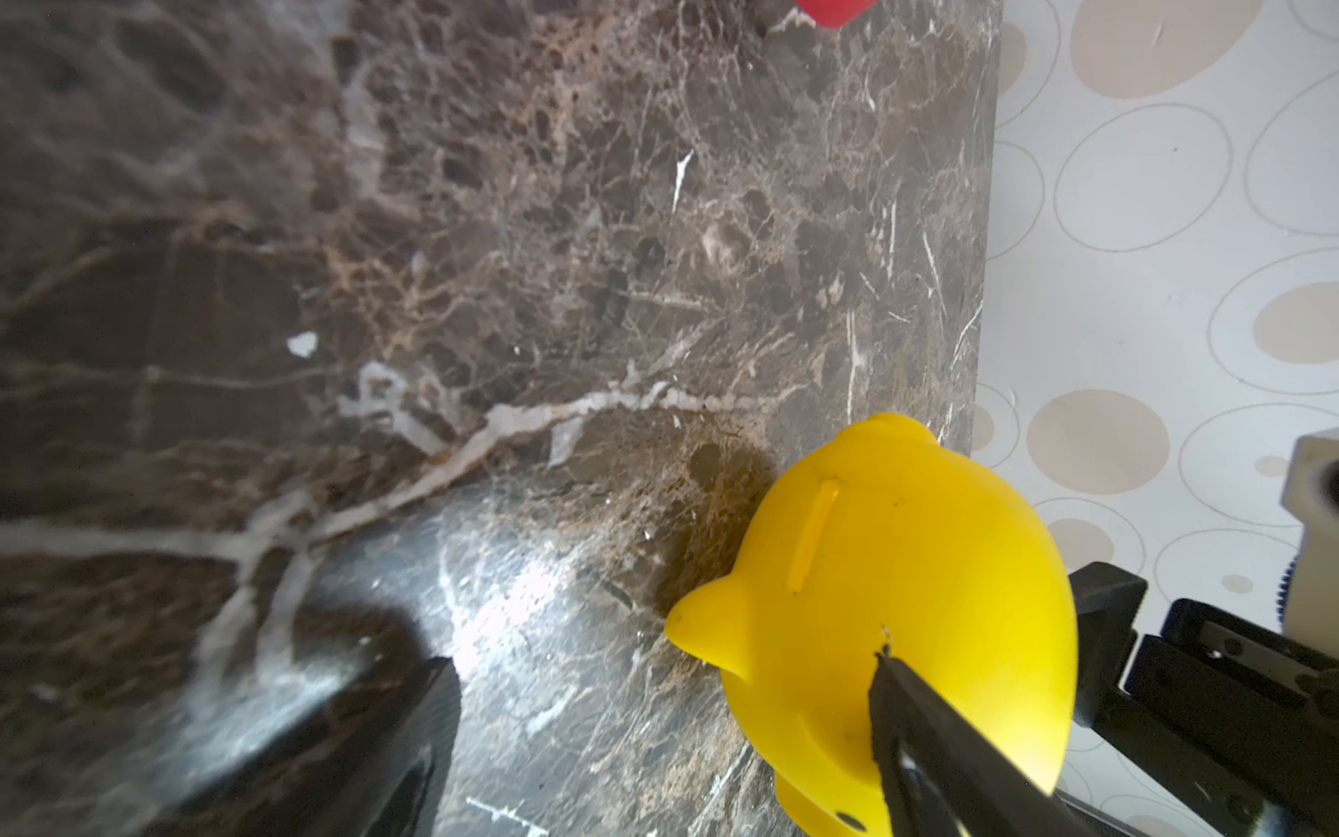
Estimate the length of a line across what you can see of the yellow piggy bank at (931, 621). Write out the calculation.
Real size ≈ 9.8 cm
Edge pixels: (752, 742), (1052, 540)
Size in the image = √((1052 − 752)² + (742 − 540)²) = 362 px
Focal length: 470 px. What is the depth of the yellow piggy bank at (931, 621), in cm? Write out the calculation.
Distance = focal length × real size ÷ size in the image = 470 × 9.8 ÷ 362 = 12.7 cm
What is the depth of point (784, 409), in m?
0.195
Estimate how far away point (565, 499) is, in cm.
12.0
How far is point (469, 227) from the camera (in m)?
0.095
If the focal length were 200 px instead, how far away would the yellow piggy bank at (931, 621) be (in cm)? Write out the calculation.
Distance = focal length × real size ÷ size in the image = 200 × 9.8 ÷ 362 = 5.4 cm
